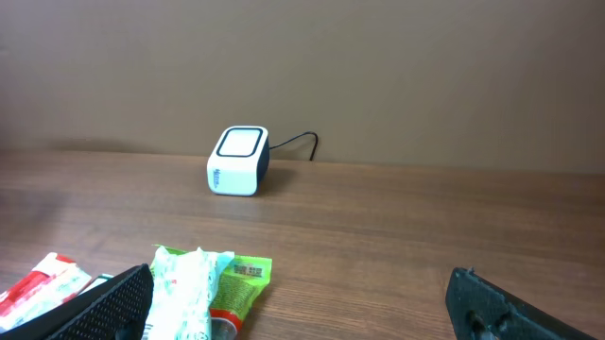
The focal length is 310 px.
To line up with the green packet, the gripper must shift left.
To be level with the green packet, the gripper must still advance 0.172 metres.
